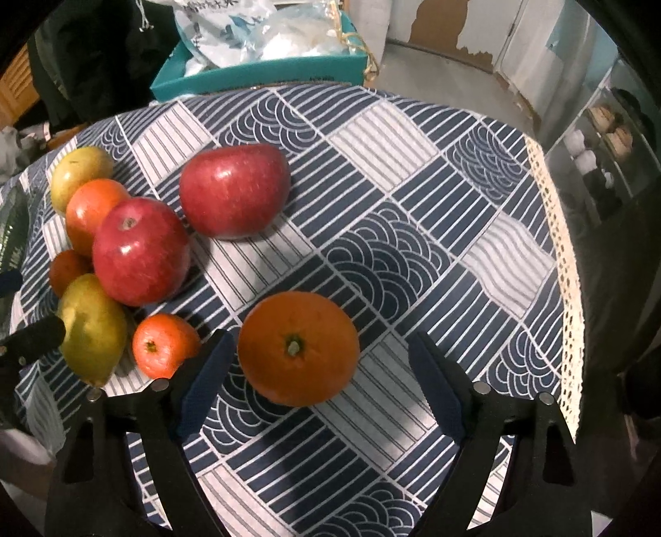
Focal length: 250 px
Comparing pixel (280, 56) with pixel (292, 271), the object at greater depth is pixel (280, 56).
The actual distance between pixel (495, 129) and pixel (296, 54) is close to thirty-one centimetres.
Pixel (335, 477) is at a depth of twelve centimetres.
